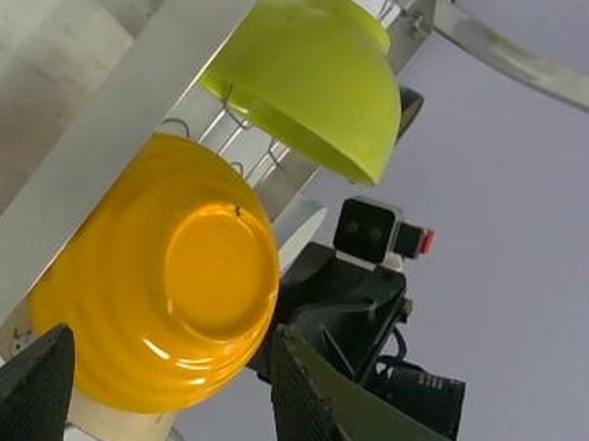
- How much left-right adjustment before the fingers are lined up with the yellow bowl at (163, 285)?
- 0.2 inches to the left
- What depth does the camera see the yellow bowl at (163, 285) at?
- approximately 9.2 inches
